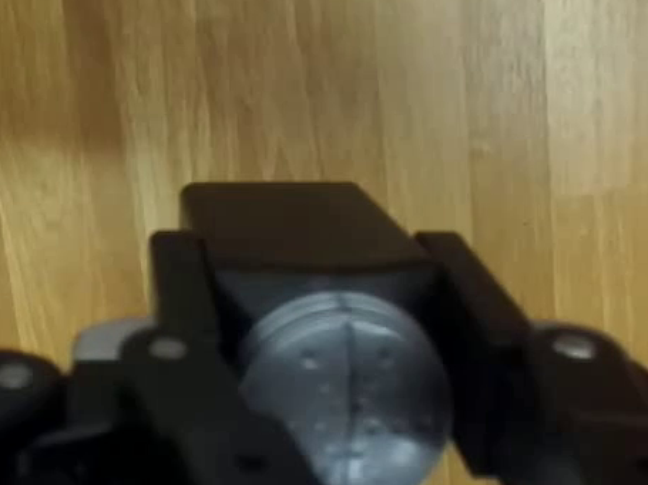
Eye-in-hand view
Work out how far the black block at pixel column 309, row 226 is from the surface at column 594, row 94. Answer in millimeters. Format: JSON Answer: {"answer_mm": 197}
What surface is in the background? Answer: It is a light brown wood-look surface with a visible grain.
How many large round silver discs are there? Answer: There is one large round silver disc.
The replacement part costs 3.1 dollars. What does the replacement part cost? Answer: The replacement part costs 3.1 dollars.
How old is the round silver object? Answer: Can't tell from the photo.
